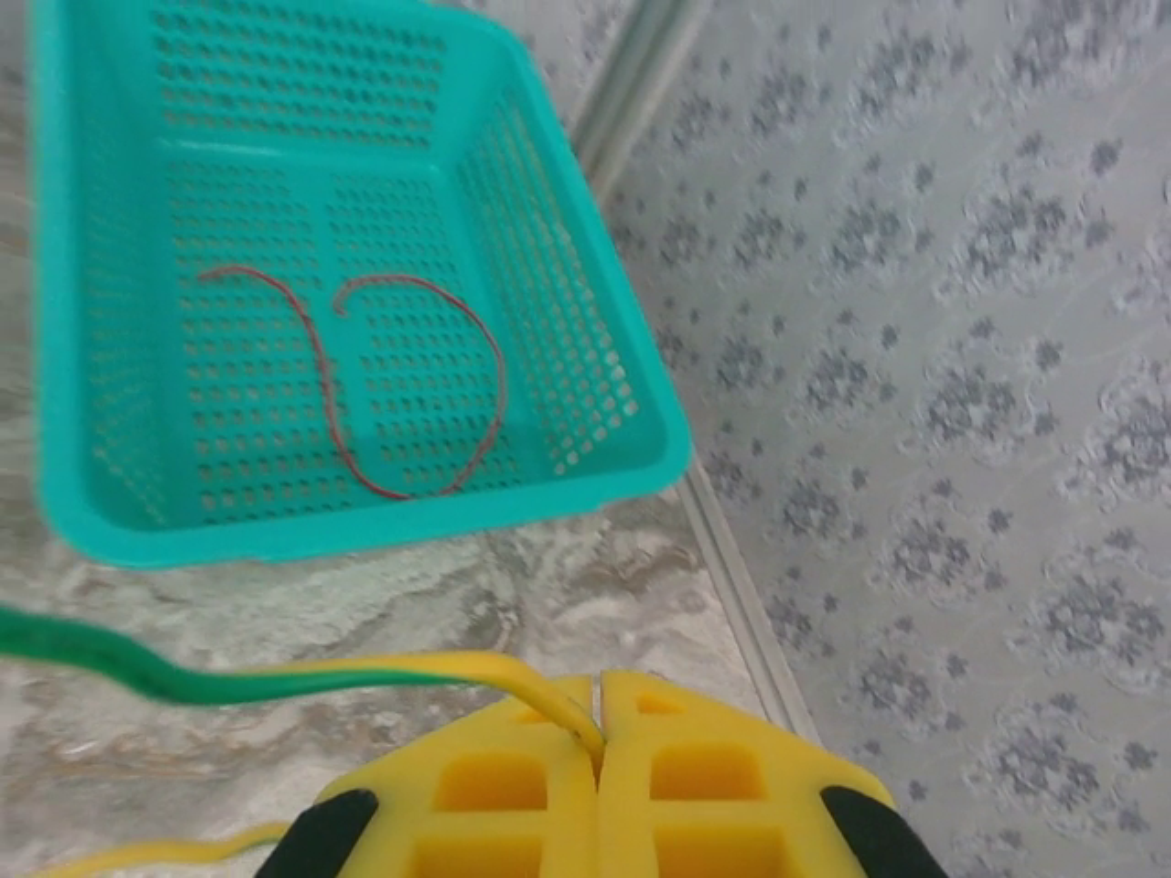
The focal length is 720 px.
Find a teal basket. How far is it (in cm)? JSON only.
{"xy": [319, 145], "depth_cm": 48.1}
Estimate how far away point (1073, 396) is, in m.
0.324
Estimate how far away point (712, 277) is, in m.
0.528
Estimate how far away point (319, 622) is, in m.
0.343
